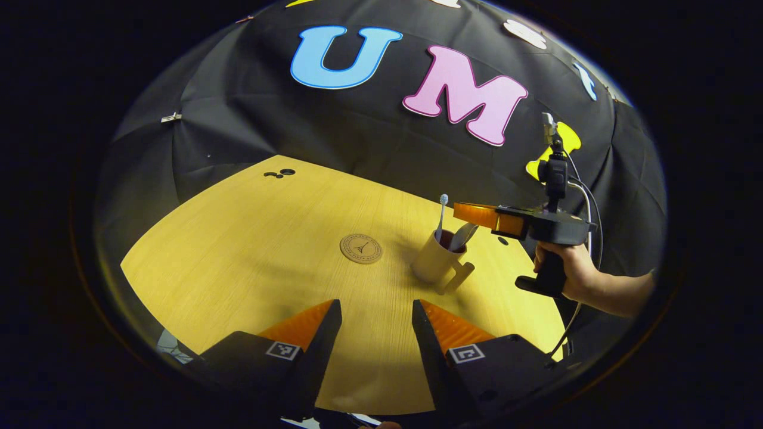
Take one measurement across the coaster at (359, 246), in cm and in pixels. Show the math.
Actual size ≈ 8.8 cm
Opposite edges: (340, 249), (381, 249)
Size in the image = 381 - 340 = 41 px
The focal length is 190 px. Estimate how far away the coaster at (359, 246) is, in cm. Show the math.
Depth = focal length × actual size / size in the image = 190 × 8.8 / 41 = 40.8 cm
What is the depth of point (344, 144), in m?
0.599
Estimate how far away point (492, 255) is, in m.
0.509
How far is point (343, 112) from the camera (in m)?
0.506
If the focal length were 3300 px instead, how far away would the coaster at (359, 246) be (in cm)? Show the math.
Depth = focal length × actual size / size in the image = 3300 × 8.8 / 41 = 708.3 cm
